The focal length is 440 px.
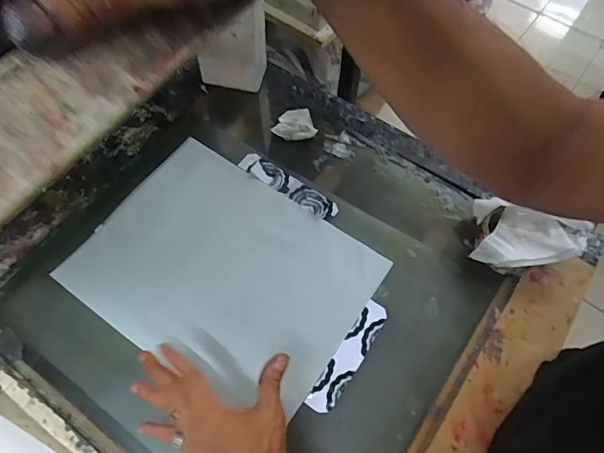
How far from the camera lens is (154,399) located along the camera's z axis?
1.456ft

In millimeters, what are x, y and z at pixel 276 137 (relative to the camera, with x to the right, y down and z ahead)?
(-39, -134, 674)

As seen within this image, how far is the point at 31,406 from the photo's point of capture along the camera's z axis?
49.4 centimetres

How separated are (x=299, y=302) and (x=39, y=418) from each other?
31.8cm

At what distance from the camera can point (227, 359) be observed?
0.526 metres

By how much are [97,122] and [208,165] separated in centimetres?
46.2

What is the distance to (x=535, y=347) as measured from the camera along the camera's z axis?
1.752ft

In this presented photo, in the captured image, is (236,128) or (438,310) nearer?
(438,310)

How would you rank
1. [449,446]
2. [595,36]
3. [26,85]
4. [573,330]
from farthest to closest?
[595,36]
[573,330]
[449,446]
[26,85]

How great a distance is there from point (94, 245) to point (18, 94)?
442 mm

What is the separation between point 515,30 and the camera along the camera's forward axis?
213.3 centimetres

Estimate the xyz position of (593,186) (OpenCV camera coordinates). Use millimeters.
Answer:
(178, -24, 273)

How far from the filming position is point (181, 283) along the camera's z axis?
56.3 cm

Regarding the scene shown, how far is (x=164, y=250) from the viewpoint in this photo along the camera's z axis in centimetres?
57.7

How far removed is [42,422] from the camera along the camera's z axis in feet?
1.596

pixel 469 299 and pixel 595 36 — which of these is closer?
pixel 469 299

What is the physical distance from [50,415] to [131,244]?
0.212m

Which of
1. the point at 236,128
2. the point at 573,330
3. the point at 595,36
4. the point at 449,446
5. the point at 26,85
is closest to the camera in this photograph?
the point at 26,85

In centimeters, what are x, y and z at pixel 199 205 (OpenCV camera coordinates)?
(-14.0, -2.9, 60.8)

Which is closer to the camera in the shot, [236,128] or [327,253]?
[327,253]

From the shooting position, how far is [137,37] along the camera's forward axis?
7.28 inches

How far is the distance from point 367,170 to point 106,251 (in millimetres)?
374

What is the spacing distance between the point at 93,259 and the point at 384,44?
468 millimetres
